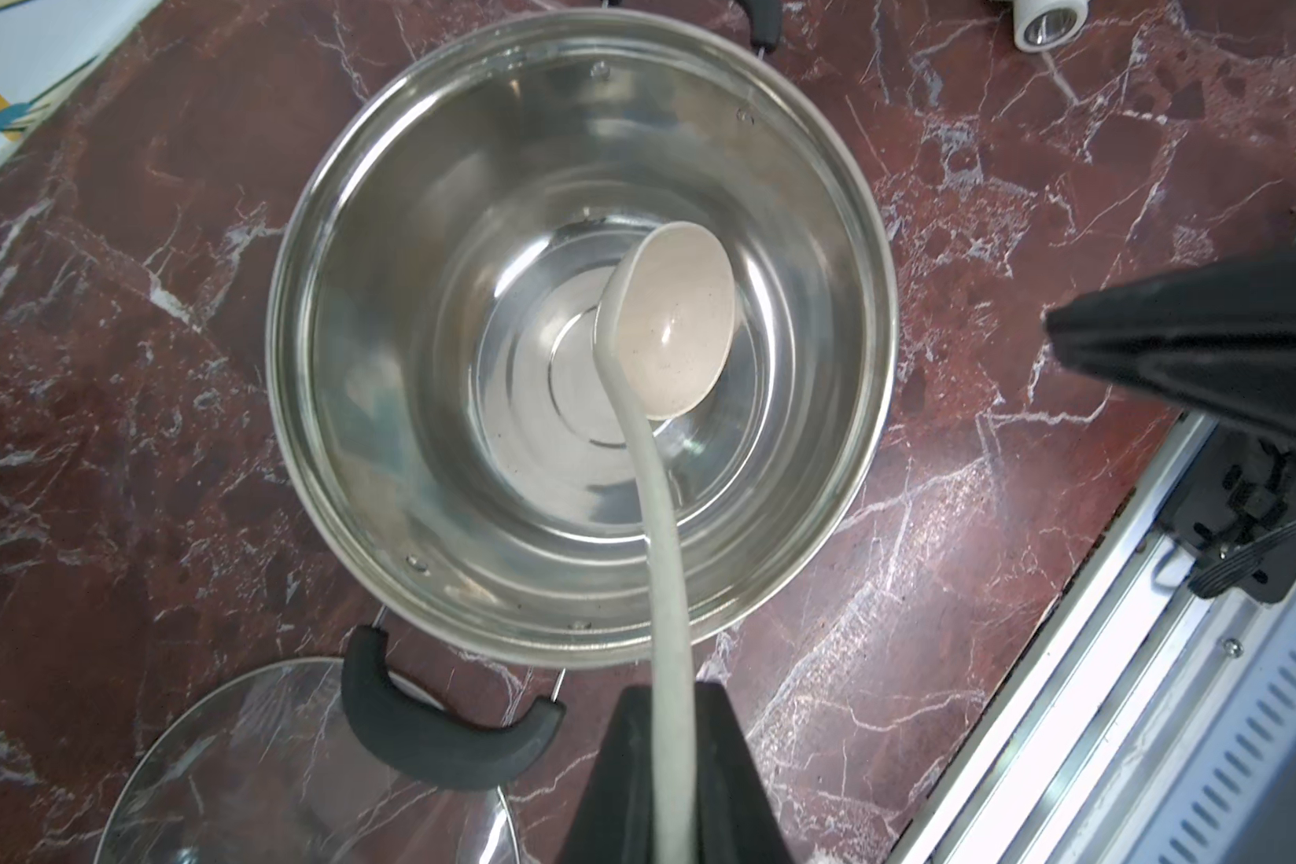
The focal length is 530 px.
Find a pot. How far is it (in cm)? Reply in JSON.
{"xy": [375, 393], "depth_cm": 25.2}
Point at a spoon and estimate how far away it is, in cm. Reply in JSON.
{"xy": [664, 549], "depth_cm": 11.3}
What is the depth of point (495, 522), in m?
0.278
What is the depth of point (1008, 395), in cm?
32.8
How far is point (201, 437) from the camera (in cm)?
33.5
